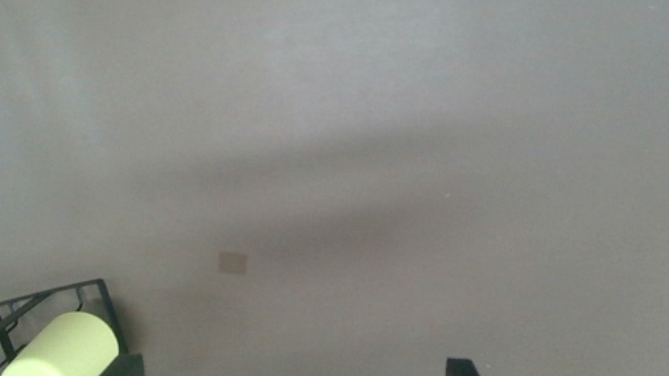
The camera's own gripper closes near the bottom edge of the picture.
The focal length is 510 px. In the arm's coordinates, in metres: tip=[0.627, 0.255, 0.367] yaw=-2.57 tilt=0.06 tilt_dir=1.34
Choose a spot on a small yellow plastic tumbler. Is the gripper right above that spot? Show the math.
Small yellow plastic tumbler: at (75, 346)
Going straight down, the gripper lands at: (334, 184)
Gap right in the picture ~ -0.228 m
Gap up in the picture ~ -0.128 m
Picture right, in the arm's axes = (cos(yaw), sin(yaw)) = (cos(-2.57), sin(-2.57)) = (-0.841, -0.541)
Picture up, in the arm's axes = (-sin(yaw), cos(yaw)) = (0.541, -0.841)
Move = gap right * picture right + gap up * picture up = -0.228 * (-0.841, -0.541) + (-0.128) * (0.541, -0.841) = (0.122, 0.231) m
Target = tip + move = (0.627, 0.255) + (0.122, 0.231) = (0.749, 0.486) m
Distance to move = sqrt(0.122**2 + 0.231**2) = 0.261 m
Lined up (within 0.02 m)? 0.261 >= 0.02, so no
